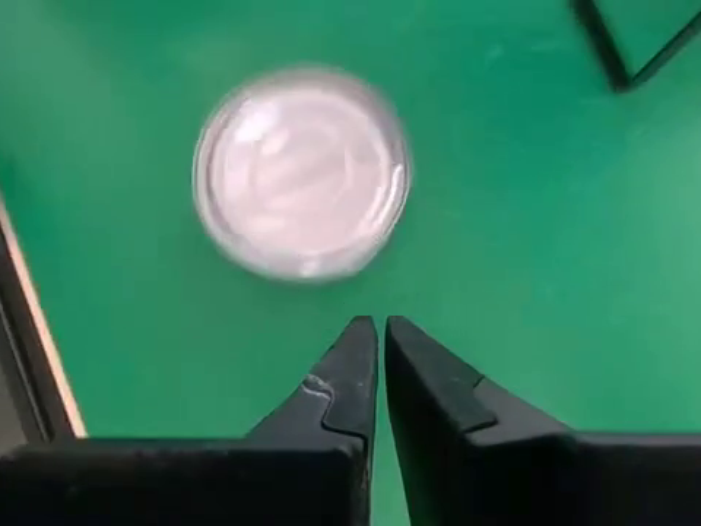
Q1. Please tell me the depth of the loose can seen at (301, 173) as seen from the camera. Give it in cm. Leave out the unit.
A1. 21.9

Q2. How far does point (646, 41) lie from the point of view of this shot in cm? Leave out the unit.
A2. 22.8

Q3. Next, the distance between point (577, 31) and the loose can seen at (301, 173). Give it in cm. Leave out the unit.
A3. 15.1

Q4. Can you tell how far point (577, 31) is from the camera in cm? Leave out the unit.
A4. 23.0

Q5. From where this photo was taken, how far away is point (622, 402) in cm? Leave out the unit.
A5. 20.2

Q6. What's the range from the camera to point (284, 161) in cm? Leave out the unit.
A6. 22.0

